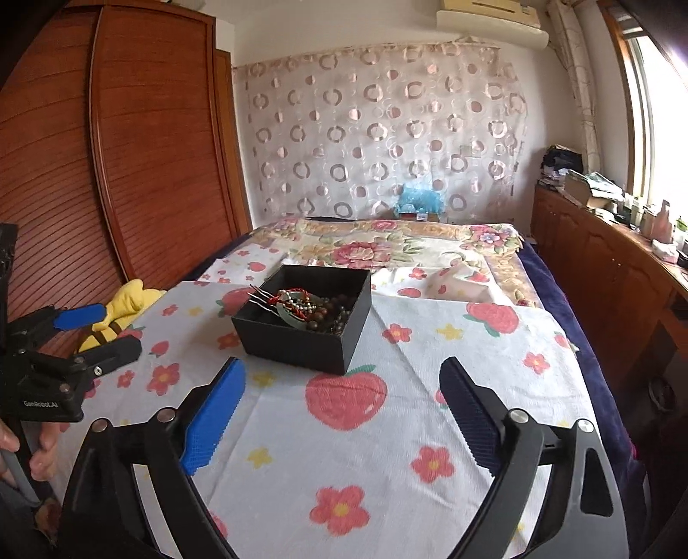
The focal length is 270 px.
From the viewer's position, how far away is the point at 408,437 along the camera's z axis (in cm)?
19.6

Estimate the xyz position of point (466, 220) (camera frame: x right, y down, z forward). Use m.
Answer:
(0.978, -0.551, 1.892)

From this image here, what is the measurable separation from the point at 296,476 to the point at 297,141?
7.316 ft

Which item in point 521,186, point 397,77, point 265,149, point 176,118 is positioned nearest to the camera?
point 176,118

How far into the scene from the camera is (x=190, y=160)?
969 mm

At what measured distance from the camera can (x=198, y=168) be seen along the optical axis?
1029 mm

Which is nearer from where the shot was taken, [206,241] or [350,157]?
[206,241]

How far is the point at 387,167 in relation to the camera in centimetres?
188.9

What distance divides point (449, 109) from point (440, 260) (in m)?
1.342

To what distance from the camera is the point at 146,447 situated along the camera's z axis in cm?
4.9

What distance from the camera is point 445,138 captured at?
164.0 cm

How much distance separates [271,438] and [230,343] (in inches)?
6.09

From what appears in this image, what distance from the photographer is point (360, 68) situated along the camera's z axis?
1473 millimetres

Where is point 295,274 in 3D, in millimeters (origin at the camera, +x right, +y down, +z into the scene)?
(-65, -21, 361)

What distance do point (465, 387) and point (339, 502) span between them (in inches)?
5.91

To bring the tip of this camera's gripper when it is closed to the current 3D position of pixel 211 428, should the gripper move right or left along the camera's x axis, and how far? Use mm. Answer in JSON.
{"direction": "left", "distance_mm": 46}

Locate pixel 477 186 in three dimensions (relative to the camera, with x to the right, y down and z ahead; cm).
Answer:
(102.8, -79.3, 173.6)

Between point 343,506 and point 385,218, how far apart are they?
2121mm

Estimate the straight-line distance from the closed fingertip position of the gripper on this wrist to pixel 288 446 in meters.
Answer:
0.130

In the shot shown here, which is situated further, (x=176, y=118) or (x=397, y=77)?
(x=397, y=77)

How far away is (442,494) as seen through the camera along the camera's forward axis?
146mm

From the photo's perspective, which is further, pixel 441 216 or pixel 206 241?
pixel 441 216

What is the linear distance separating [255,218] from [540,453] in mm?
2587

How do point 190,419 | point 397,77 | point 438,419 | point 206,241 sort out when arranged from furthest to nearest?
point 397,77 → point 206,241 → point 438,419 → point 190,419

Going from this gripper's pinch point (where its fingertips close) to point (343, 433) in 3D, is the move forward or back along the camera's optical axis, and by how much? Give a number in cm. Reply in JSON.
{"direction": "forward", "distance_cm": 7.7}

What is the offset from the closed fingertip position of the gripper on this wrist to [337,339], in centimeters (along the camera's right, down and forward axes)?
(-0.6, 0.8, 10.6)

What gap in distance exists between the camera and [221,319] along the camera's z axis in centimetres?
36.5
